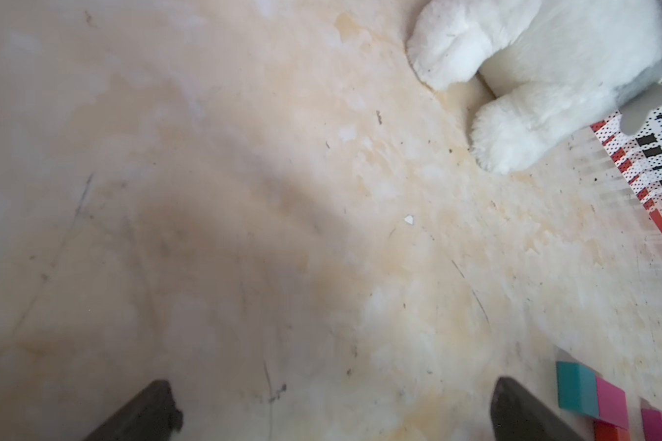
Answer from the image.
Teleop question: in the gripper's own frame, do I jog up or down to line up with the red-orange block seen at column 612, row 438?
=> Down.
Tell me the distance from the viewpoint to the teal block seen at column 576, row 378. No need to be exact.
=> 24 centimeters.
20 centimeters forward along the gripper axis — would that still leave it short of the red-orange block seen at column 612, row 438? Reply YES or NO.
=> NO.
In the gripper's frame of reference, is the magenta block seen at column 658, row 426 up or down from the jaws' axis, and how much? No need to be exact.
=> 23 centimeters down.
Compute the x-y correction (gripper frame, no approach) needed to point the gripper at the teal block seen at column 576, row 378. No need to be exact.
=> 18 centimeters right, then 12 centimeters down.
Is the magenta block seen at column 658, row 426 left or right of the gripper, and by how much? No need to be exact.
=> 32 centimeters right.
